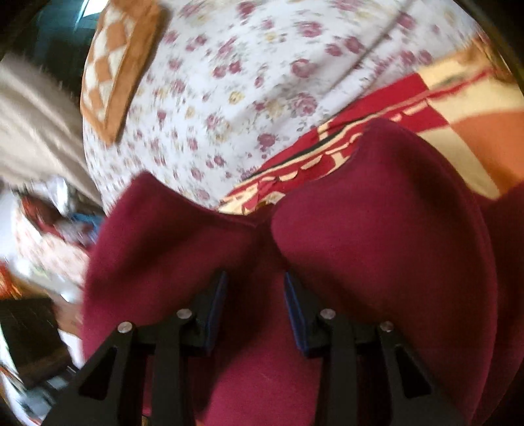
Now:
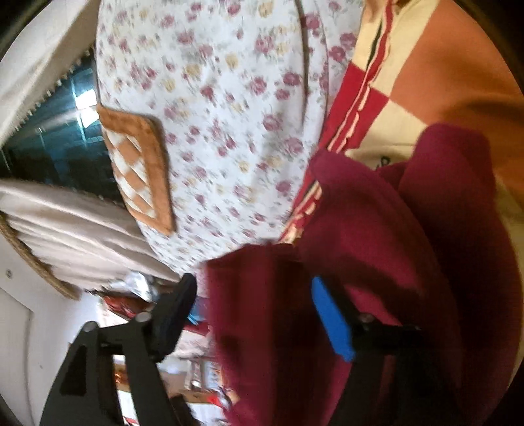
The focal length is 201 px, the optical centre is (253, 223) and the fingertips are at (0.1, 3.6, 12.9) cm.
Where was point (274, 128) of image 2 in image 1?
[300, 75]
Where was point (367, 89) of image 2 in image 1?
[423, 103]
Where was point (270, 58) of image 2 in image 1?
[344, 16]
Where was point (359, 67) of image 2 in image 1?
[424, 83]
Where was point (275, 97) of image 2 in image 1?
[324, 47]
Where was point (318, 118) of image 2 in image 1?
[351, 94]
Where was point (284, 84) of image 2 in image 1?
[342, 43]
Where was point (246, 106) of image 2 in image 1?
[282, 40]
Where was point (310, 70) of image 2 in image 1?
[375, 51]
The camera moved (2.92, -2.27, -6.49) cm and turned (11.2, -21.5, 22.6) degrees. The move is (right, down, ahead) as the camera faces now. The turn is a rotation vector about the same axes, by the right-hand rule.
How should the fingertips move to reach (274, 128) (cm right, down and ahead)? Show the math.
Same point in image 1: (300, 75)
Lens distortion: too large to triangulate
Depth by eye: about 25.1 cm
Right of the camera: about 2.9 cm
Down from the camera: about -12.9 cm
Offset = (right, down, depth) - fingertips = (2.9, -12.9, 25.1) - (0.1, 3.6, 12.9) = (2.8, -16.5, 12.2) cm
If I closed now, would that point be between the fingertips? no
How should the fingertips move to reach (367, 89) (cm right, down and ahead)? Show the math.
Same point in image 1: (423, 103)
Lens distortion: too large to triangulate
Depth by eye: about 14.4 cm
Right of the camera: about 11.5 cm
Down from the camera: about -13.4 cm
Offset = (right, down, depth) - fingertips = (11.5, -13.4, 14.4) - (0.1, 3.6, 12.9) = (11.4, -17.0, 1.5) cm
If I closed now, would that point be between the fingertips? no
